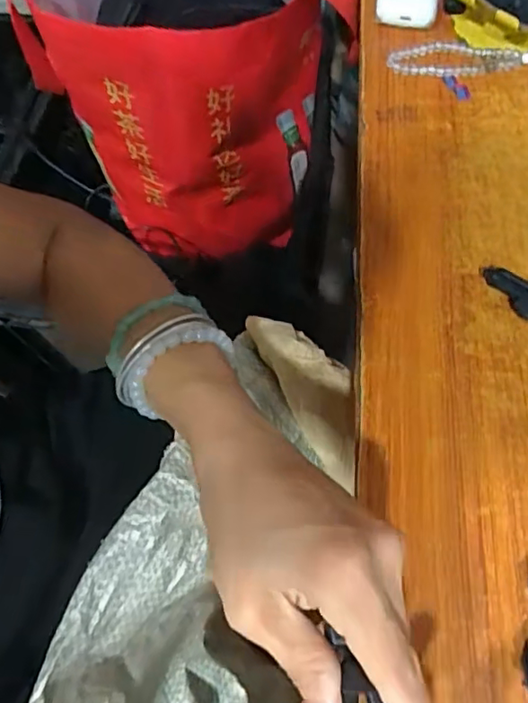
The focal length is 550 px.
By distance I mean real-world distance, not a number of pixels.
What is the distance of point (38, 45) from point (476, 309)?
1.737 feet

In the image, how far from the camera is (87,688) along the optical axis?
1.142ft

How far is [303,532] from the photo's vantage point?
0.189 metres

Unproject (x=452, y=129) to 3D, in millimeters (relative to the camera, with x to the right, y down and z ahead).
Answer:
(143, -166, 389)

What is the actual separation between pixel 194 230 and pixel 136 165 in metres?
0.103

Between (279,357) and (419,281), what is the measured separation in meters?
0.120

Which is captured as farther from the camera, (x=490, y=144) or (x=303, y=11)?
(x=303, y=11)

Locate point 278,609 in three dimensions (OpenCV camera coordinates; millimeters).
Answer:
(8, 90, 195)

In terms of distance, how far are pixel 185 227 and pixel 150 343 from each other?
44.7 cm

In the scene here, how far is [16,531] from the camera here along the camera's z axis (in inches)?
14.04

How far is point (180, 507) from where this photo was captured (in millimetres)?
347

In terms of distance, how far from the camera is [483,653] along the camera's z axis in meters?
0.240

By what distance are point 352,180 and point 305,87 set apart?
1.814 feet

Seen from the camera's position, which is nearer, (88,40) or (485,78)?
(485,78)

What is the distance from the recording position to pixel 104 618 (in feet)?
1.100

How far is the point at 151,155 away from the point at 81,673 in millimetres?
472

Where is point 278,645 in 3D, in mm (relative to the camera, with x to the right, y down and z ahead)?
(7, 102, 193)

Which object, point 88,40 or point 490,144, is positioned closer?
point 490,144

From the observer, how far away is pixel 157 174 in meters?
0.630

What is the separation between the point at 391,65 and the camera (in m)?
0.427

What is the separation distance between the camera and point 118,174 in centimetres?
66.6

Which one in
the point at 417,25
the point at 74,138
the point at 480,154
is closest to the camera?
the point at 480,154

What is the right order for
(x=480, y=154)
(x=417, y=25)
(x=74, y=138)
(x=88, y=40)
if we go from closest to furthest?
(x=480, y=154), (x=417, y=25), (x=88, y=40), (x=74, y=138)
